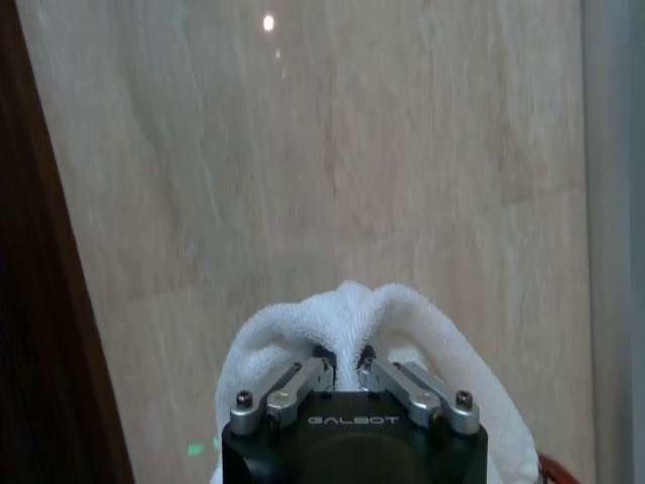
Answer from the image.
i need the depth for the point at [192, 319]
351mm.
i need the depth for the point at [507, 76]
344mm.
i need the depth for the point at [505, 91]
347mm.
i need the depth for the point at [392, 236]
351mm.
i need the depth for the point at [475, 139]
352mm.
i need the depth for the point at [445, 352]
193mm.
